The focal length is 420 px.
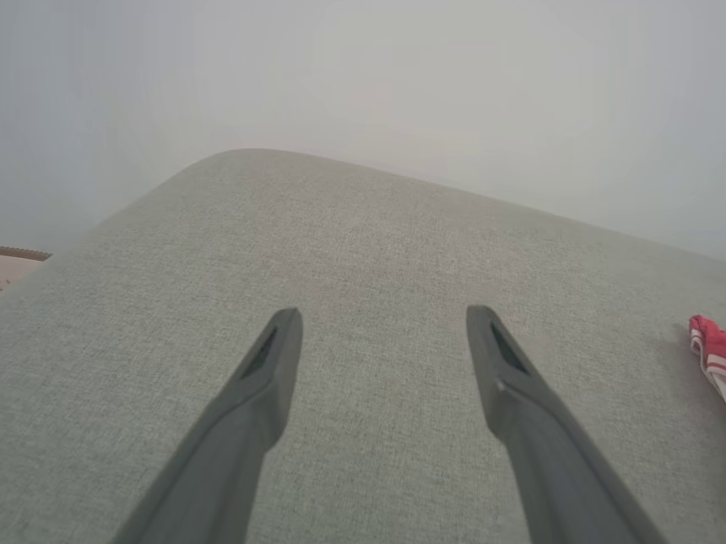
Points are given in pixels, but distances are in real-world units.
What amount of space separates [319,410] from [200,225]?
0.199m

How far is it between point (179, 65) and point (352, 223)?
0.441 metres

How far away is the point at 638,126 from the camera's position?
0.549m

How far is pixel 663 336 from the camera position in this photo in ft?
0.962

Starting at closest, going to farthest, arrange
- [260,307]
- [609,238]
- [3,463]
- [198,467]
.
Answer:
1. [198,467]
2. [3,463]
3. [260,307]
4. [609,238]

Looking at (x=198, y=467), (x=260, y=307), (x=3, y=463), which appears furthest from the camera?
(x=260, y=307)

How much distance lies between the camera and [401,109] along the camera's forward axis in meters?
0.599

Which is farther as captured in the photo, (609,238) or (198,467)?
(609,238)

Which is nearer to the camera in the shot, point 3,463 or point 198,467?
point 198,467

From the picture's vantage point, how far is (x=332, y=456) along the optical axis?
0.212 metres

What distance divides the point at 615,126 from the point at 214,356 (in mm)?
600

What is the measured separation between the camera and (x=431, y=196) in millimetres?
440

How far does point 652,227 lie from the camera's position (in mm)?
625

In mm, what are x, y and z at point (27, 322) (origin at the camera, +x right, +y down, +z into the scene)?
(-195, 29, 251)

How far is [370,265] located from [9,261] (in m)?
0.619

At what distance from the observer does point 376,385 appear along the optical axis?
241 millimetres

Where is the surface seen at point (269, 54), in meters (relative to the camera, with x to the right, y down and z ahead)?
(-0.133, -0.312, 0.587)

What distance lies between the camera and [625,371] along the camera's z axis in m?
0.263

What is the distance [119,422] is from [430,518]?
157 mm

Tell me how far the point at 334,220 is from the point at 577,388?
0.761 feet

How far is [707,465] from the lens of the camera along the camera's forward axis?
0.725 ft

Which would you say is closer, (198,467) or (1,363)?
(198,467)

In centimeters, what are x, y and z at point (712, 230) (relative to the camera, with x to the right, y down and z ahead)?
(55.4, -6.5, 60.9)
